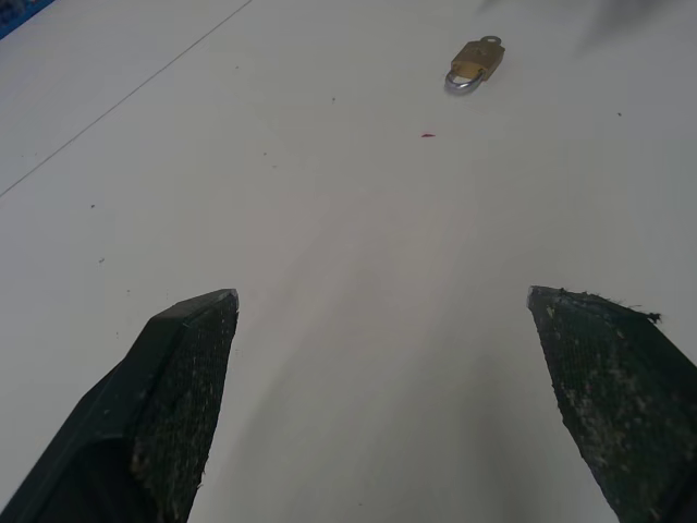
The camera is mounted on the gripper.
Question: What distance is there between the point at column 510, row 94 and the point at column 70, row 175?
a: 27.5 centimetres
b: 48.1 centimetres
c: 9.0 centimetres
d: 15.7 centimetres
Answer: a: 27.5 centimetres

Question: I want to know how far the point at column 402, row 140 is from the camera.
a: 22.3 centimetres
b: 72.6 centimetres
c: 40.2 centimetres
Answer: a: 22.3 centimetres

Question: is the point at column 415, row 223 nearer to camera compared to the point at column 70, row 175
a: Yes
b: No
Answer: a: Yes

Question: Distance from the point at column 415, row 223 to the point at column 613, row 36?
a: 16.5 centimetres
b: 32.9 centimetres
c: 65.7 centimetres
Answer: a: 16.5 centimetres

